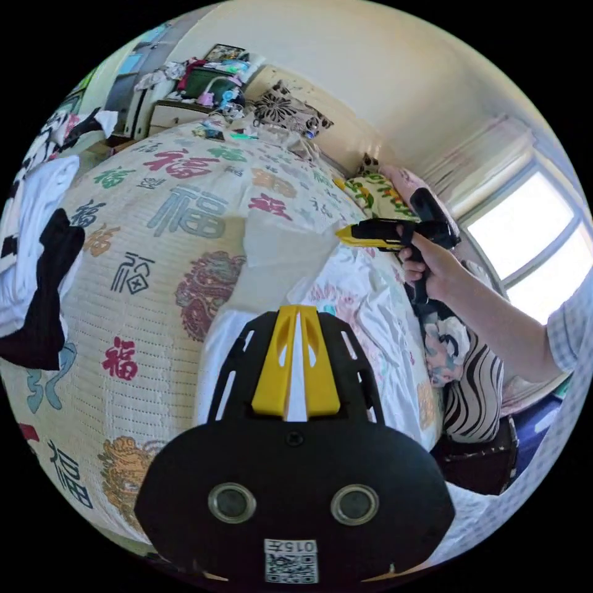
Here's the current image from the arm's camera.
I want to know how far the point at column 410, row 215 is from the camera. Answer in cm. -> It's roughly 107.3 centimeters from the lens.
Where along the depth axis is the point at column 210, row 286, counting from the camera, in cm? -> Its depth is about 27.6 centimeters.
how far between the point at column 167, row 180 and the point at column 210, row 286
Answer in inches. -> Approximately 14.2 inches.
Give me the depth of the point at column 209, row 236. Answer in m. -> The point at column 209, row 236 sits about 0.316 meters away.
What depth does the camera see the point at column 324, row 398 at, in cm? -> 6.3 centimeters, roughly.
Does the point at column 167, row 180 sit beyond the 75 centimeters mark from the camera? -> No.
